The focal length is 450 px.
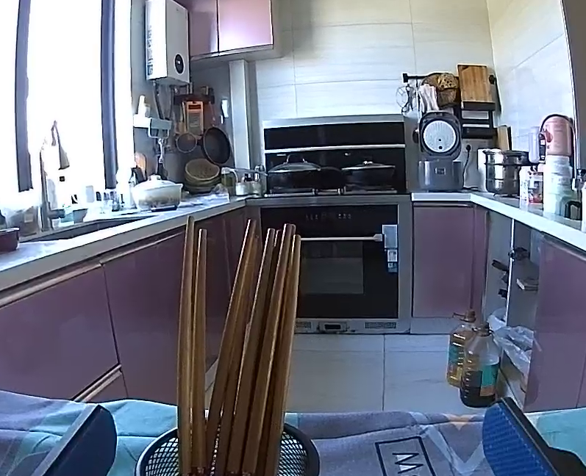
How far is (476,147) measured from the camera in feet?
8.615

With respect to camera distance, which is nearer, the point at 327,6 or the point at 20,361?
the point at 20,361

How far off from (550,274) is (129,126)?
7.026 ft

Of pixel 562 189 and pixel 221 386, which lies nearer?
pixel 221 386

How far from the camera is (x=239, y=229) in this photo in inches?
98.78

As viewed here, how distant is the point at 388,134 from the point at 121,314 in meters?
1.996

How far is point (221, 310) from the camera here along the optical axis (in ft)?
7.116

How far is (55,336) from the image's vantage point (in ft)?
3.132

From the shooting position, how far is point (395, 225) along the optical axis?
7.725 ft

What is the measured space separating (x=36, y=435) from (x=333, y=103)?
9.070 ft

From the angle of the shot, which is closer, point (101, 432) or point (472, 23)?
point (101, 432)

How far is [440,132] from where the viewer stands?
2.571m

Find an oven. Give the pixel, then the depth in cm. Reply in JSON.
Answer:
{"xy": [338, 267], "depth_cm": 245.8}

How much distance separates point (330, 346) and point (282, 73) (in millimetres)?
1772

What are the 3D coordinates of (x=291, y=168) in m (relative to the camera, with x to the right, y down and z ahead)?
(-0.009, -0.400, 2.588)

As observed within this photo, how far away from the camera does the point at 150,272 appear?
1.459 m

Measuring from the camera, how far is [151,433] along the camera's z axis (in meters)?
0.360

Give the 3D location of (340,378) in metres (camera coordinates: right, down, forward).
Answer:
(0.218, 0.638, 1.981)
